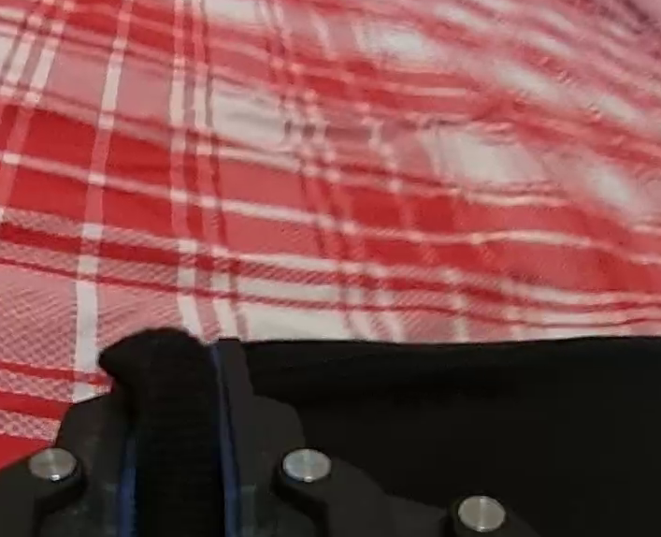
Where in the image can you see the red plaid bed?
column 8, row 152
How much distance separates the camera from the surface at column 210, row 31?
373 mm
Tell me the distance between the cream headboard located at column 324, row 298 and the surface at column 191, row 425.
not in frame
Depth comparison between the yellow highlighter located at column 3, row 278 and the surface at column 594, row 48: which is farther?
yellow highlighter not found
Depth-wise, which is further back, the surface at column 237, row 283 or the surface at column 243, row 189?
the surface at column 243, row 189
